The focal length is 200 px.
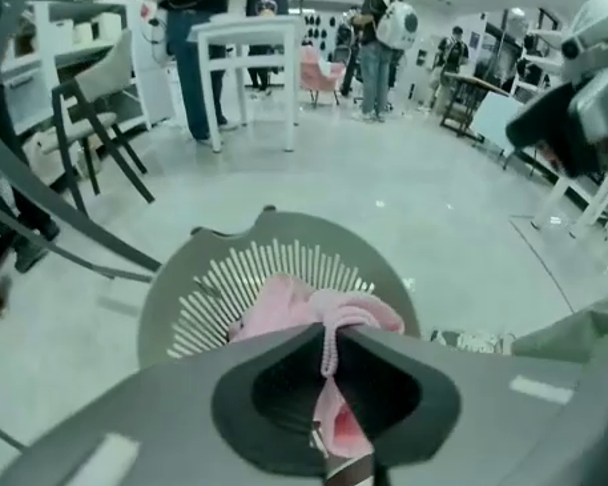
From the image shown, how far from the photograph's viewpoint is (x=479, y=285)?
55.1 centimetres

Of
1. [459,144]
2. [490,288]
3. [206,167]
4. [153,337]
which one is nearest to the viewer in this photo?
[153,337]

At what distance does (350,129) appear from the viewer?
164.3 centimetres

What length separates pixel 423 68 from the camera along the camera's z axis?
3.293 meters

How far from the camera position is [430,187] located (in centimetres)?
98.4

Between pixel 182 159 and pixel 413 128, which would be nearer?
pixel 182 159

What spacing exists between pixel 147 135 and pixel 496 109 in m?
3.619

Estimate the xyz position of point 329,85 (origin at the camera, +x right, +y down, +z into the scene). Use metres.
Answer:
(0.295, -2.080, 2.193)

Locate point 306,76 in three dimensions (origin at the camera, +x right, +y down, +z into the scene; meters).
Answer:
(-0.012, -2.116, 2.080)

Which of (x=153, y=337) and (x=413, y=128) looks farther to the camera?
(x=413, y=128)

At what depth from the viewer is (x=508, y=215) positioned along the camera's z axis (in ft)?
2.712

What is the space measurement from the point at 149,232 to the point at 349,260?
0.828 meters

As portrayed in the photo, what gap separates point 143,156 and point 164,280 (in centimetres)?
166.0

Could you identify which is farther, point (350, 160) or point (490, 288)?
point (350, 160)

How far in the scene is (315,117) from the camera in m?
1.894

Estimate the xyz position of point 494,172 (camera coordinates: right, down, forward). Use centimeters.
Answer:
(163.5, -58.7, 122.7)

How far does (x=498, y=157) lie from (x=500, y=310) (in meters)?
2.198

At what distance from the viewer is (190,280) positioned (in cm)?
29.3

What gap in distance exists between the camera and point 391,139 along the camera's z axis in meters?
1.534

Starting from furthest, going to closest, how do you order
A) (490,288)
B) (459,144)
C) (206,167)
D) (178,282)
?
(459,144), (206,167), (490,288), (178,282)

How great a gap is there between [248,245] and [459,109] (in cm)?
517.8

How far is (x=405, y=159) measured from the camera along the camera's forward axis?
1.238 metres

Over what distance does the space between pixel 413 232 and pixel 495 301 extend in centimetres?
40.4
